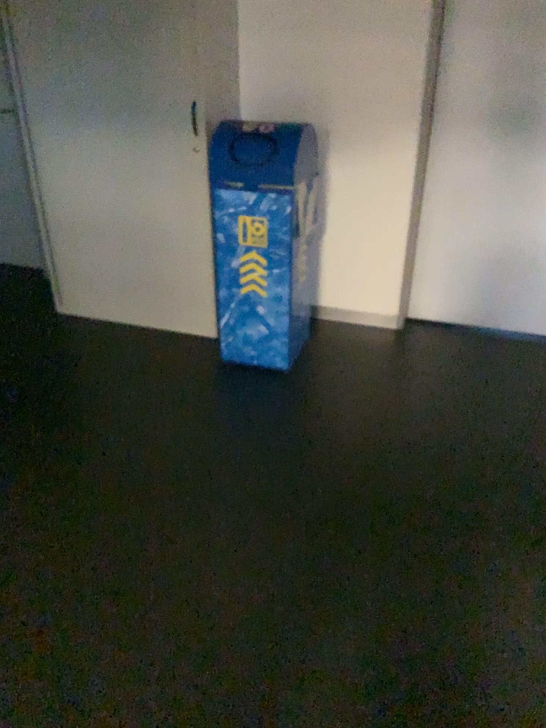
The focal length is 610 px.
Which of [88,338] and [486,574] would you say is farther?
[88,338]

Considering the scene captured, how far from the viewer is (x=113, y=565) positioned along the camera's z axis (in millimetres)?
1876

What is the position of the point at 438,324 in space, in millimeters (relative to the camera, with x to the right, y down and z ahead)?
(923, -177, 3406)

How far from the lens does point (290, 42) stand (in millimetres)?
2861

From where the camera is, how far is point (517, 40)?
2.69 metres

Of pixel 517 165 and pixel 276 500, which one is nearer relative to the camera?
pixel 276 500

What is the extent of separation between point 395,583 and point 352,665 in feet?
1.02

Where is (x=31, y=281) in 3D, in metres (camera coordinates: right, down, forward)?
(-1.57, -0.49, 3.99)

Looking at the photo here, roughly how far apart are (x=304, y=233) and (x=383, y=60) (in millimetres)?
848

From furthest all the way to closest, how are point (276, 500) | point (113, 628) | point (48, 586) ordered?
point (276, 500) > point (48, 586) > point (113, 628)

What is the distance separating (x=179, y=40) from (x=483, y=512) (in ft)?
7.32

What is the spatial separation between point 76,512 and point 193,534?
0.42 metres

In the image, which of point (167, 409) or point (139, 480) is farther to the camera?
point (167, 409)

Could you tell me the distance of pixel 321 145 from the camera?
3.03 meters

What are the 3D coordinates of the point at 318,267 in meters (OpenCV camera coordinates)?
(0.26, -0.49, 3.37)

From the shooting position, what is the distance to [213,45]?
2623 mm

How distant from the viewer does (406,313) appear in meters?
3.45

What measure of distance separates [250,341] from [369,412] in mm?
680

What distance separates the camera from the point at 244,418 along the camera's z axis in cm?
260

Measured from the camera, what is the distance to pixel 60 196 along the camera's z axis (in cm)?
317

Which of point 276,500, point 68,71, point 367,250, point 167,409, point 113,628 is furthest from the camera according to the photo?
point 367,250

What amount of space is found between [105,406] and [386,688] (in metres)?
1.63

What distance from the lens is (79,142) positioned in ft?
9.77
